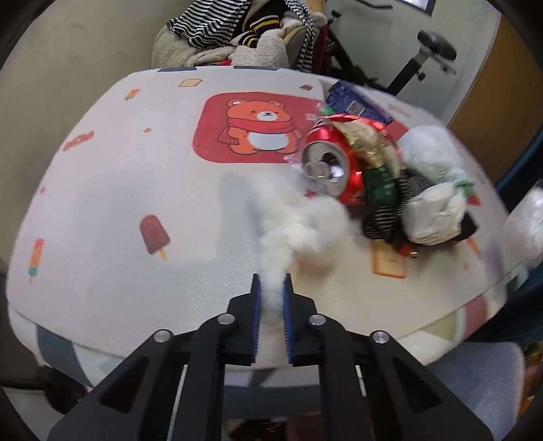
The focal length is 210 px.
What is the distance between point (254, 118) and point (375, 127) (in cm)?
15.1

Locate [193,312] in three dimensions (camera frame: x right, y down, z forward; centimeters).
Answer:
(-5.1, 5.8, 12.5)

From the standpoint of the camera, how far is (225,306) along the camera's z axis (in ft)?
0.428

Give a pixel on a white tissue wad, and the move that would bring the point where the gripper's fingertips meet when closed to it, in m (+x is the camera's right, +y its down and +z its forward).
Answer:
[299, 227], offset (0.021, -0.033, 0.018)

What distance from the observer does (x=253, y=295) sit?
97 mm

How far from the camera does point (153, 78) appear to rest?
30.9 cm

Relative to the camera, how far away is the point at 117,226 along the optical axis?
0.146m

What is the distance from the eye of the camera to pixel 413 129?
0.223 meters

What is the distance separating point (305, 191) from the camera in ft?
0.620

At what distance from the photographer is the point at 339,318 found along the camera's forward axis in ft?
0.442

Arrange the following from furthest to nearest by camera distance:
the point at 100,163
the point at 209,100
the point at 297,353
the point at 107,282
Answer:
the point at 209,100 > the point at 100,163 > the point at 107,282 > the point at 297,353

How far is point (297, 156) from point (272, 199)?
70mm

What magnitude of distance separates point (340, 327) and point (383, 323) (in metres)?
0.094

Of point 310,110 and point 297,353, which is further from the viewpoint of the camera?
point 310,110

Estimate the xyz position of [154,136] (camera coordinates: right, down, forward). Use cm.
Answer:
(-13.9, -10.7, 20.8)

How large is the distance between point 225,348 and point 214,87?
0.370m

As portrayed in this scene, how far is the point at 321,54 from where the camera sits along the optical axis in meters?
0.661

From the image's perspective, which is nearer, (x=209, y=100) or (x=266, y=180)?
(x=266, y=180)
